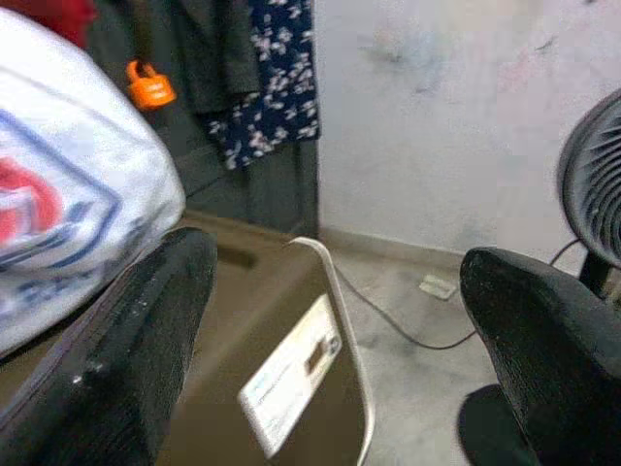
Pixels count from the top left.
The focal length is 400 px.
1. Work out how far the white label at (292, 373) is from the camera's viewpoint. Roughly is fine.
10 inches.
2. How far off is the point at (212, 280) from whoever took this picture? Roughly is fine.
4 inches.
3. Is the point at (270, 110) nearer to the camera than the point at (292, 261), or the other way round?
The point at (292, 261).
